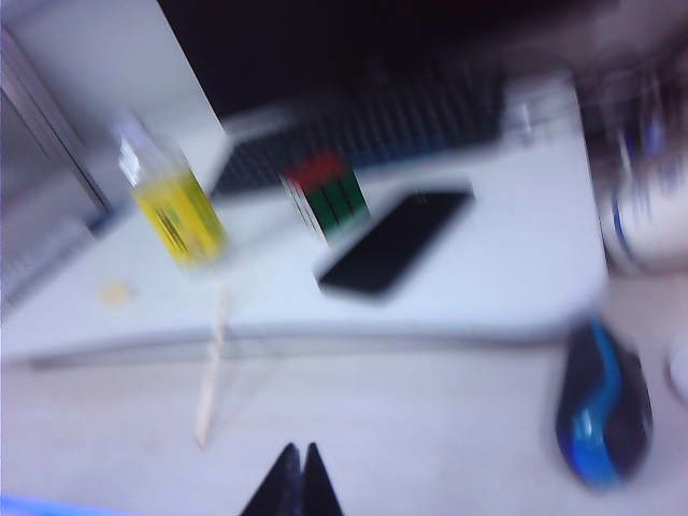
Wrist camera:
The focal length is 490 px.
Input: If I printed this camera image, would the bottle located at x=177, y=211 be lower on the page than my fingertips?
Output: no
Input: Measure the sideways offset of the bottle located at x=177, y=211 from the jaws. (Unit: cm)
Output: 16.1 left
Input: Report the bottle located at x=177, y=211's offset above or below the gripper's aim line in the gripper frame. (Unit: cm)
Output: 7.5 down
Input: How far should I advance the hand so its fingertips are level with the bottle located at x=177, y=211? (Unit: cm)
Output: 38.4
